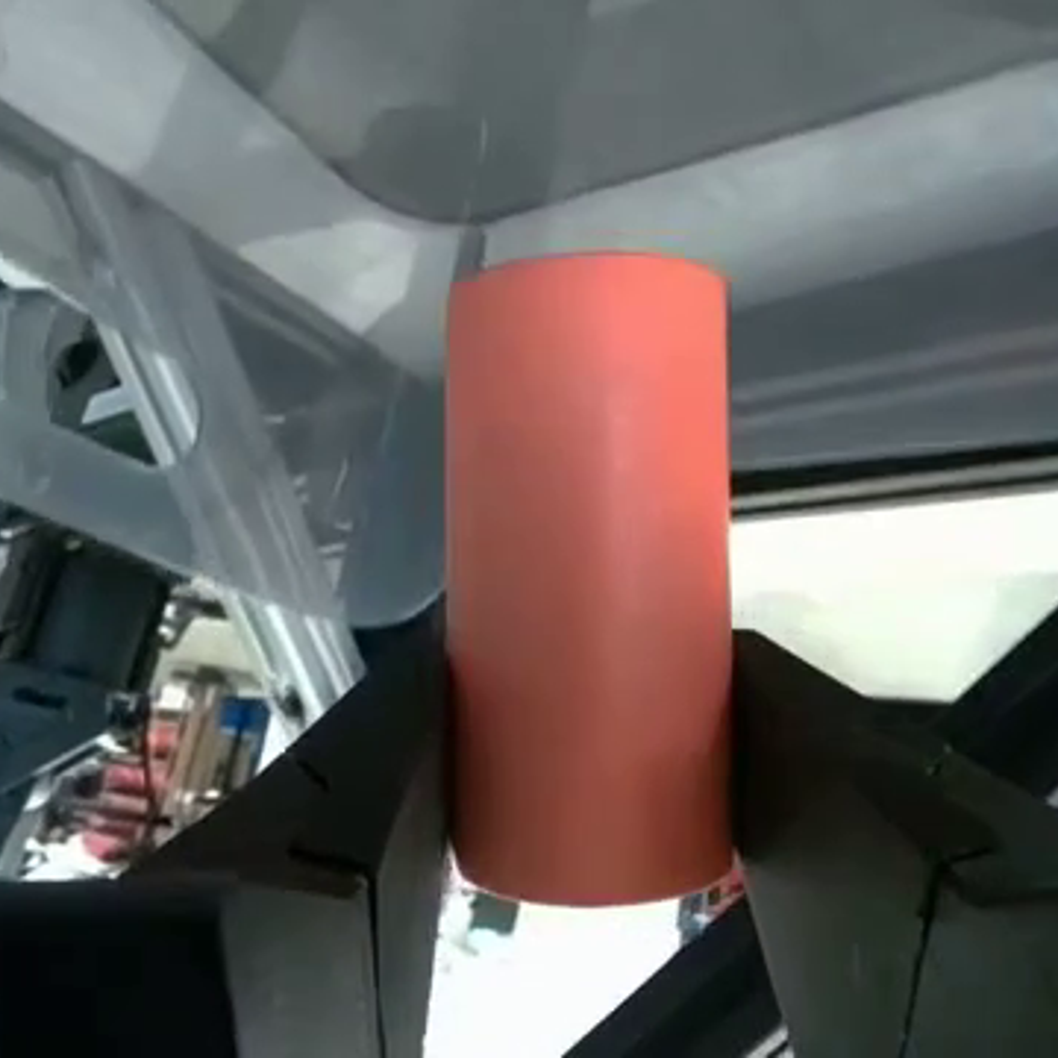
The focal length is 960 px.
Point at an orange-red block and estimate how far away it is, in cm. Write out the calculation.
Location: (589, 559)
Opposite edges: (583, 254), (593, 906)
Apparent size = √((593 − 583)² + (906 − 254)²) = 652 px
Physical size ≈ 6.2 cm
Distance = focal length × physical size / apparent size = 960 × 6.2 / 652 = 9.1 cm
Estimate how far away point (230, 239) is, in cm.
21.5
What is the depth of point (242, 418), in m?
0.220
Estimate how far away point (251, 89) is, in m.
0.170
